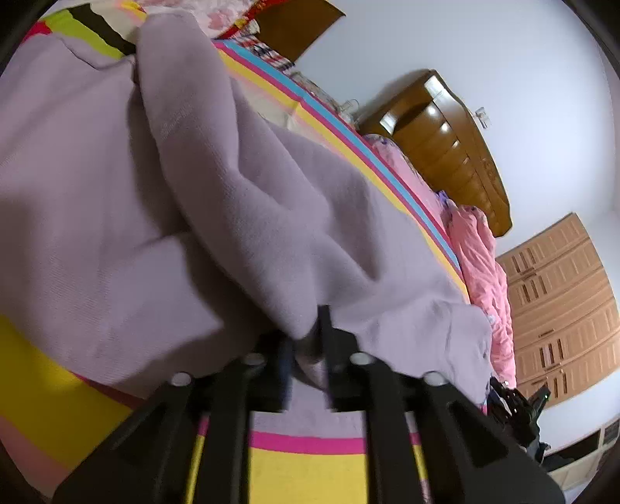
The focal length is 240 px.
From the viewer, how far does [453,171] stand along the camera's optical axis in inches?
56.39

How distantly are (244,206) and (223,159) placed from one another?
0.095 feet

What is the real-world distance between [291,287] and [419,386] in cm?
6.7

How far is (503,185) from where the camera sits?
61.49 inches

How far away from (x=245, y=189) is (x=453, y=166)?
1.789m

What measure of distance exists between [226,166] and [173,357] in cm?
9.4

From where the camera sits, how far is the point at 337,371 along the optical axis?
0.072 metres

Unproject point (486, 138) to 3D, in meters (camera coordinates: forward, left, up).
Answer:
(1.295, -1.366, 0.899)

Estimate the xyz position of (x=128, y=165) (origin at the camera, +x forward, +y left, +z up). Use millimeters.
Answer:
(108, 109, 54)

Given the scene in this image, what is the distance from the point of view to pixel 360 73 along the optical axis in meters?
1.157

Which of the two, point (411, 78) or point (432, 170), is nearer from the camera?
point (411, 78)

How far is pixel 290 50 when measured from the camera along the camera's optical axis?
1.044m

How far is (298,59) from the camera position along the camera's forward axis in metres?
1.115

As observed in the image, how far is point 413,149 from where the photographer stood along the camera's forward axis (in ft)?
4.439

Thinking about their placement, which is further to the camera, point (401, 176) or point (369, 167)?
point (401, 176)

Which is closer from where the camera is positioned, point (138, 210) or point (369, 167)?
point (138, 210)

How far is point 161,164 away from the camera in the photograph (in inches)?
4.69
